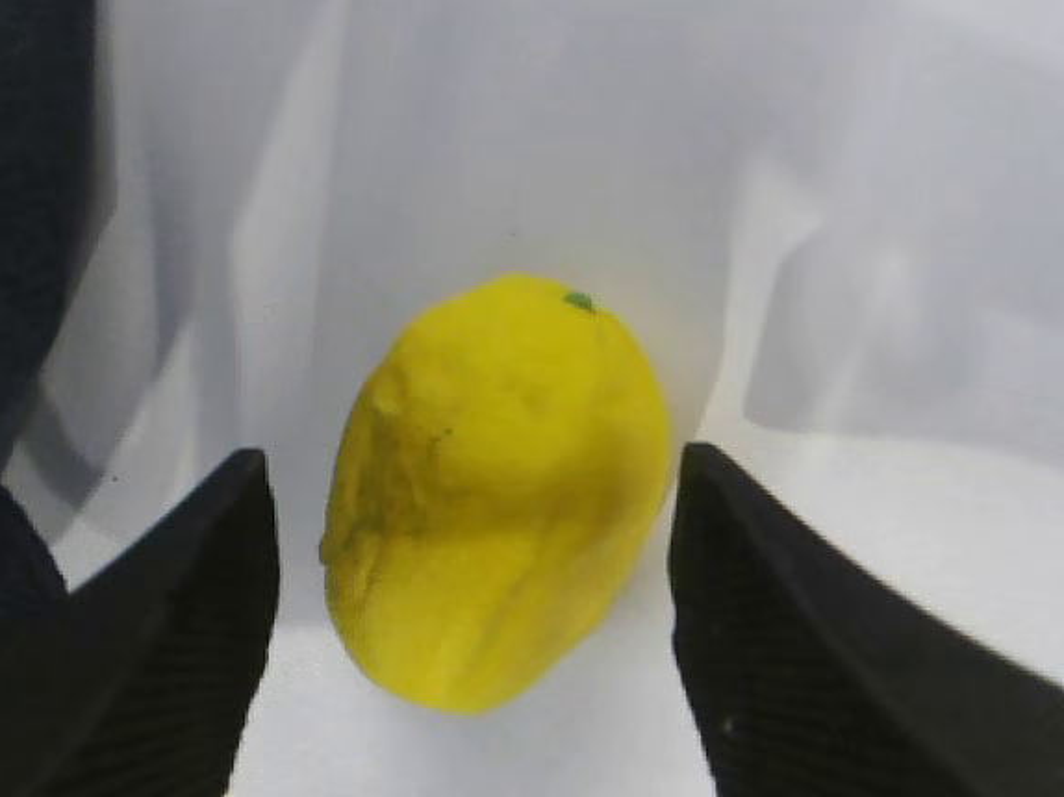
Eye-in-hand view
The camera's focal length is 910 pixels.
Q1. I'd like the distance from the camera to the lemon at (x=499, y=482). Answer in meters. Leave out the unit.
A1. 0.124

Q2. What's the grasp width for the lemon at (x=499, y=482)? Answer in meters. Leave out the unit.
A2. 0.050

